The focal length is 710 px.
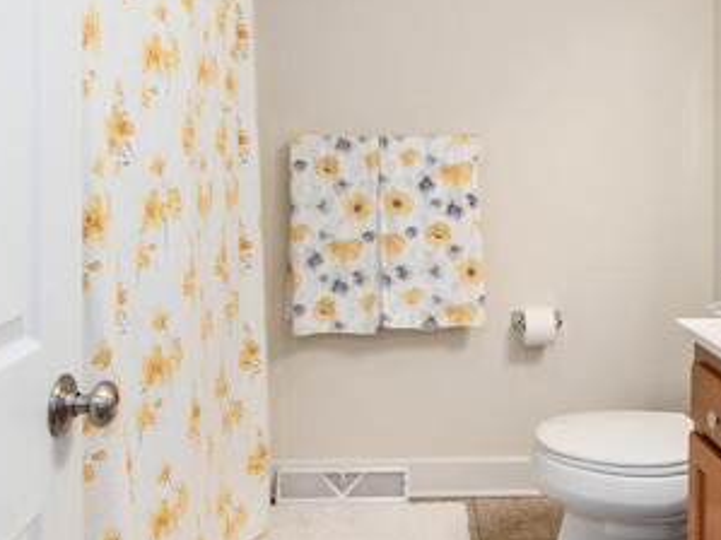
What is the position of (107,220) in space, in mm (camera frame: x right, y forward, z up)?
(-433, 1284, 93)

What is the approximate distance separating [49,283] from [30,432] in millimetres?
154

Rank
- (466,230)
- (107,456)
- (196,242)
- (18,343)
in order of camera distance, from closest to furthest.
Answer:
(18,343) < (107,456) < (196,242) < (466,230)

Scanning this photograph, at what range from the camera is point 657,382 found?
249 centimetres

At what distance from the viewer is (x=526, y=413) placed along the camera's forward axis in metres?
2.55

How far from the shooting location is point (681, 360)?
246 centimetres

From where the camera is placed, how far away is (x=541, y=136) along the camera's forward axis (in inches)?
94.7

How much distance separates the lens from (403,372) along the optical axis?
2568 mm

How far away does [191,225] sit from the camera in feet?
5.57

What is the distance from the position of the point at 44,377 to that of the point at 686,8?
91.4 inches

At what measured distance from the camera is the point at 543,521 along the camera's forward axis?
93.5 inches

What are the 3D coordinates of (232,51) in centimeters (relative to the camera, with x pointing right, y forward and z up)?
(-37, 208, 65)

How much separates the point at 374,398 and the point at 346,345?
0.21 metres

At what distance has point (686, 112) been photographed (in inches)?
92.3

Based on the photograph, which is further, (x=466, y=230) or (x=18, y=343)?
(x=466, y=230)

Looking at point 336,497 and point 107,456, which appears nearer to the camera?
point 107,456

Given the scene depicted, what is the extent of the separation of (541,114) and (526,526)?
4.47ft

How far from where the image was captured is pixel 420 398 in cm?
257

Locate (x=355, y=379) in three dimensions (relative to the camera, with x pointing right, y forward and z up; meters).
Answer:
(0.00, 2.58, -0.37)

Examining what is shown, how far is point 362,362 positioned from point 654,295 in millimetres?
1057

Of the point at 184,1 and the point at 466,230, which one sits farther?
the point at 466,230

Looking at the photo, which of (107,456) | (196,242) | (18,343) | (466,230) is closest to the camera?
(18,343)

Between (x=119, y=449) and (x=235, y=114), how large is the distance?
1087 millimetres
